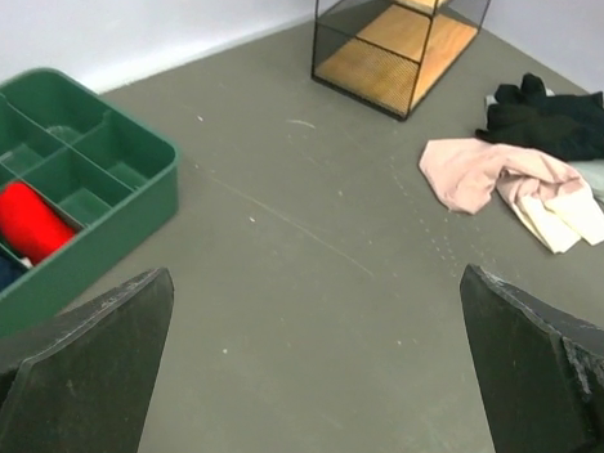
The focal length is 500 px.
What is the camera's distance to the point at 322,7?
72.2cm

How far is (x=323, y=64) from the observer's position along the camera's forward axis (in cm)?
75.3

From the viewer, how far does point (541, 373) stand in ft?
0.313

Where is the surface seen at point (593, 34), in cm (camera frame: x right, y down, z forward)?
(47.4, -31.4, 79.7)

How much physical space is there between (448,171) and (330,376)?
0.308 metres

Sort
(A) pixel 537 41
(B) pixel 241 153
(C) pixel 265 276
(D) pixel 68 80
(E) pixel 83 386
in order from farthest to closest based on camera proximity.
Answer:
(A) pixel 537 41 → (B) pixel 241 153 → (D) pixel 68 80 → (C) pixel 265 276 → (E) pixel 83 386

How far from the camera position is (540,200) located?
1.991ft

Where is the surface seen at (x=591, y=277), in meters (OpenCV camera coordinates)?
(0.330, 0.058, 0.564)

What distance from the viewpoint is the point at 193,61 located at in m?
0.757

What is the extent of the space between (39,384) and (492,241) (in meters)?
0.571

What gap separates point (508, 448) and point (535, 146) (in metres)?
0.617

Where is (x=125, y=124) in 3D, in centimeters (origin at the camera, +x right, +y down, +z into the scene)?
(-19.3, -11.2, 54.9)

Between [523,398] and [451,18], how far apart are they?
89.7cm

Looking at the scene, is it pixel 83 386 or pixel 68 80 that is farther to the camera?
pixel 68 80

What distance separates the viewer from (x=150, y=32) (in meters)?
0.716

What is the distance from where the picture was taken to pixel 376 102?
715 millimetres

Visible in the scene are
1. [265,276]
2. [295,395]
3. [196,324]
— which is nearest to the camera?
[295,395]

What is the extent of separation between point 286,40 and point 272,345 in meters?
0.529

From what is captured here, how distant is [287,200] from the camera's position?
0.601 m

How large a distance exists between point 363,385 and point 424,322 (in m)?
0.095

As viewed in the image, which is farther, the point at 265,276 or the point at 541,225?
the point at 541,225

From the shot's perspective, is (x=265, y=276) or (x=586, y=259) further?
(x=586, y=259)

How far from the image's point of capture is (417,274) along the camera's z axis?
55.0 centimetres
